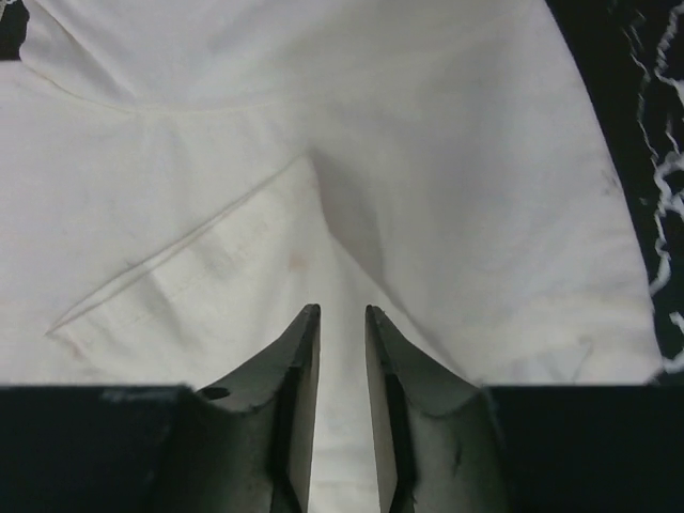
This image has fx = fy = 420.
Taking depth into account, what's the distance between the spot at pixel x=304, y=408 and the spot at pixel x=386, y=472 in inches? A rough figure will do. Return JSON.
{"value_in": 1}
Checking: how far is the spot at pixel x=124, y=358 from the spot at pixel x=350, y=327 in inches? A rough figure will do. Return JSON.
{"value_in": 5}
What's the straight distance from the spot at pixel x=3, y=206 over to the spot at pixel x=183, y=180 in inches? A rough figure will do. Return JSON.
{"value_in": 4}
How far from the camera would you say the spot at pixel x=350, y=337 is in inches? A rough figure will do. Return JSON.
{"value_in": 9}
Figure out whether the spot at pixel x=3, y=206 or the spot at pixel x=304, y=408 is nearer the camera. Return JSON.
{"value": "spot at pixel x=304, y=408"}
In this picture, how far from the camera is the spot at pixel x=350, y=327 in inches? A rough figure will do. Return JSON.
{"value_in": 9}
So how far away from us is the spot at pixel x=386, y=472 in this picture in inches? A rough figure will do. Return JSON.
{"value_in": 4}
